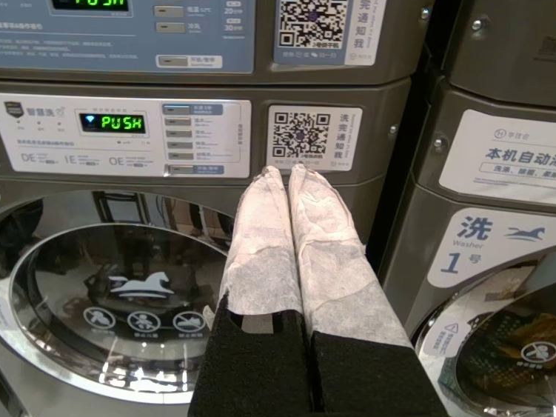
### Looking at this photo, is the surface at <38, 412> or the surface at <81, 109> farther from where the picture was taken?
The surface at <38, 412>, I'd say.

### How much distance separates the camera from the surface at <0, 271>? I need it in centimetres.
70.4 centimeters, roughly.

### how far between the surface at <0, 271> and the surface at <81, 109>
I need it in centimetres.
roughly 35.2 centimeters

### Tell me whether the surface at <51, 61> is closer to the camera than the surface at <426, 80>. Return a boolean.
true

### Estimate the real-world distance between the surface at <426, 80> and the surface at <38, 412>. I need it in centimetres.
Just about 102.2 centimeters.

